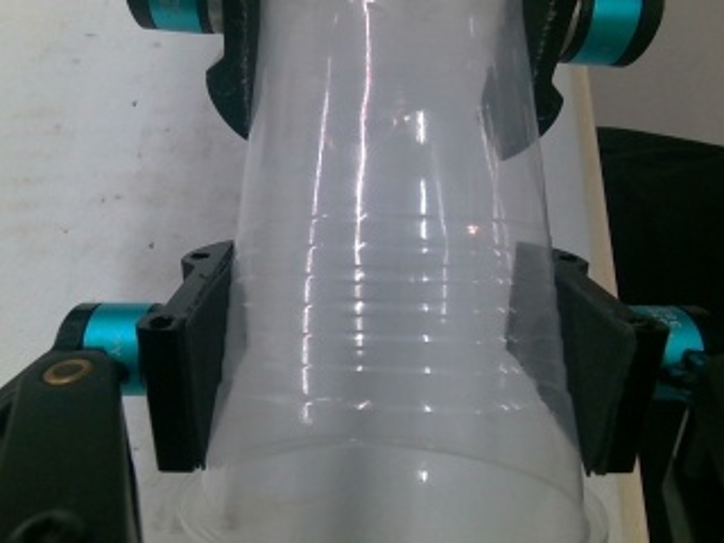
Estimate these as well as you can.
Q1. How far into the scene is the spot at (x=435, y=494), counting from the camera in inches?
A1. approx. 2.9 in

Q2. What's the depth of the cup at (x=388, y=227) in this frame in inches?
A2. approx. 3.1 in

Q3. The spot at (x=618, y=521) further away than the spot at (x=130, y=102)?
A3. no

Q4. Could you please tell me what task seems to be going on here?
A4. A gripper seems to be grasping or handling a clear cup.

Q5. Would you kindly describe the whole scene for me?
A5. A clear, ribbed cup takes up the middle of the view, with black gripper parts that have teal fittings on both sides of it. Behind it is a pale surface with some smudges, and a dark area is visible on the right.

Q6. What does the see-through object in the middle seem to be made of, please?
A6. Clear plastic

